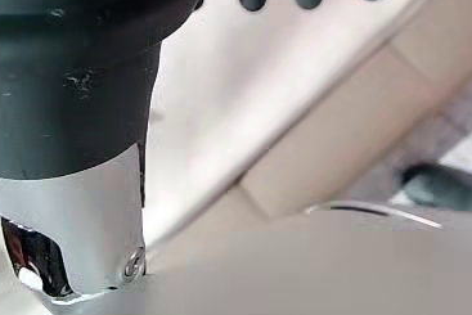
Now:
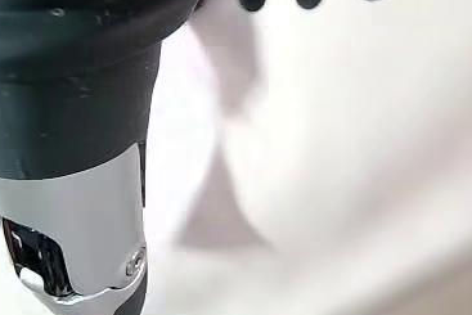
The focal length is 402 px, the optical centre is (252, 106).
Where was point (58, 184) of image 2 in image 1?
on the gripper
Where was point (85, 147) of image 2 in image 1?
on the gripper
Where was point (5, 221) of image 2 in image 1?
on the gripper
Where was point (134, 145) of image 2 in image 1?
on the gripper
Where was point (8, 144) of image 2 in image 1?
on the gripper
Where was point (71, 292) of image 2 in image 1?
on the gripper
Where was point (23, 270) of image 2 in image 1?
on the gripper
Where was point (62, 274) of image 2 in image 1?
on the gripper
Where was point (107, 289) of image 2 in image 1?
on the gripper
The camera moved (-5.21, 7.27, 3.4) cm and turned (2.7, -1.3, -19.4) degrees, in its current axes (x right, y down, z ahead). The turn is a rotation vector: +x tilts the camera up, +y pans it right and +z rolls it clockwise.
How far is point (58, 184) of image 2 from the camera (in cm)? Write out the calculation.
In image 1: it moves with the camera, so can't triangulate
Estimated depth ≈ 6.3 cm
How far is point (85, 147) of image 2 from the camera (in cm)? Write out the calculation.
In image 1: it moves with the camera, so can't triangulate
Estimated depth ≈ 6.1 cm
